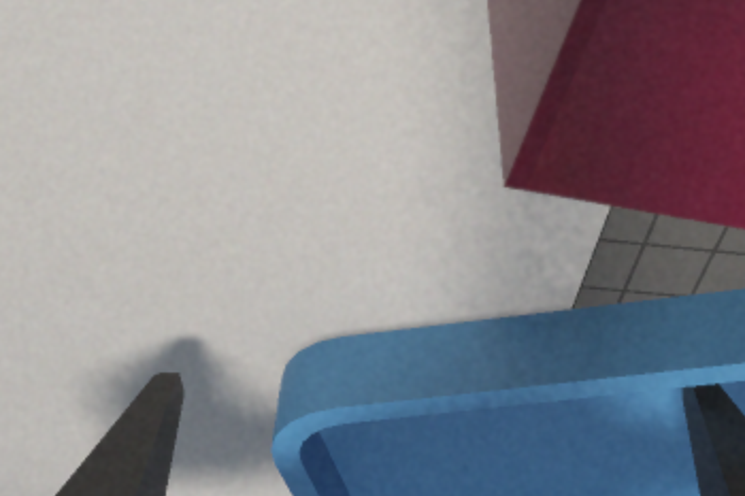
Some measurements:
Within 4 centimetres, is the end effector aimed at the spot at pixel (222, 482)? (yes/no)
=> no
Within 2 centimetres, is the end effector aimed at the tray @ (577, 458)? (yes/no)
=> no
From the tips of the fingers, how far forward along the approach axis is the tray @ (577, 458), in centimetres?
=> 0.6 centimetres
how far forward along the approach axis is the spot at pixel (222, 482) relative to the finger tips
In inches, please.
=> 0.4 inches
